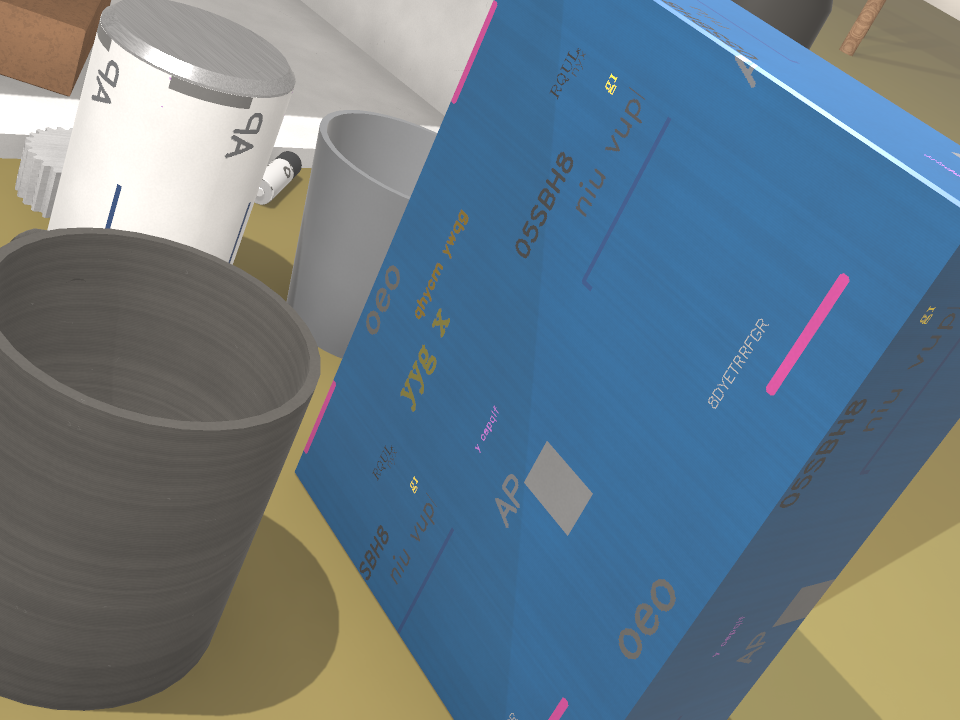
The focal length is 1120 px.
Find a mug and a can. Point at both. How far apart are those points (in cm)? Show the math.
Mug: pixel (126, 486), depth ~ 25.3 cm
Can: pixel (173, 126), depth ~ 39.9 cm
Offset in the image plane ~ 11.6 cm
Depth offset = 39.9 - 25.3 = 14.6 cm
Straight-line distance = sqrt(offset in the image plane**2 + depth offset**2) = sqrt(11.6**2 + 14.6**2) = 18.6 cm
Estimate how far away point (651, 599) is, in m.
0.28
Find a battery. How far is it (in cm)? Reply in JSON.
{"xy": [278, 176], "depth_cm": 58.3}
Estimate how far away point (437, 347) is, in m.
0.34
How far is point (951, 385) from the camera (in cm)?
26.6
